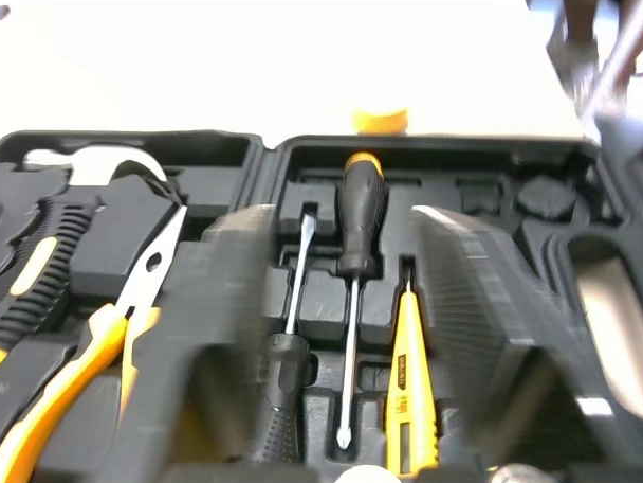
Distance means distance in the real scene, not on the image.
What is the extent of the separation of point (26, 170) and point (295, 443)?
227 mm

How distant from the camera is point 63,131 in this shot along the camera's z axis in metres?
0.256

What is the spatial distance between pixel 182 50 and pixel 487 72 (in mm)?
261

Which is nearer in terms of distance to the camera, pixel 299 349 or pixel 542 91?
pixel 299 349

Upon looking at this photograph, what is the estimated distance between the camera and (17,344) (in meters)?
0.172

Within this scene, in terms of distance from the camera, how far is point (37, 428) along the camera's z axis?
15.0 centimetres

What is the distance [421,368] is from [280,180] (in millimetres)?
120

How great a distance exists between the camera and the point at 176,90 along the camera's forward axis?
32.8 centimetres

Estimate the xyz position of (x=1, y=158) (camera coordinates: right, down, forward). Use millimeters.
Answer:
(-200, -52, 257)

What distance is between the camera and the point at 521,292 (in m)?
0.065

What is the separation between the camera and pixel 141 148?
0.827 feet

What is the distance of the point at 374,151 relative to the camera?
24.1 centimetres

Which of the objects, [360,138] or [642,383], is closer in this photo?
[642,383]

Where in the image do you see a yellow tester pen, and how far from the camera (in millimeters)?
(410,380), 163 millimeters

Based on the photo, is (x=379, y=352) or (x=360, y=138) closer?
(x=379, y=352)

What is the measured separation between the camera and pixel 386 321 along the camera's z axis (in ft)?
0.583

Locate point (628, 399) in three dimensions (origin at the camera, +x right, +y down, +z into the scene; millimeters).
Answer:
(124, 64, 165)

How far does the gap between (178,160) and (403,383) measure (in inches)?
7.36
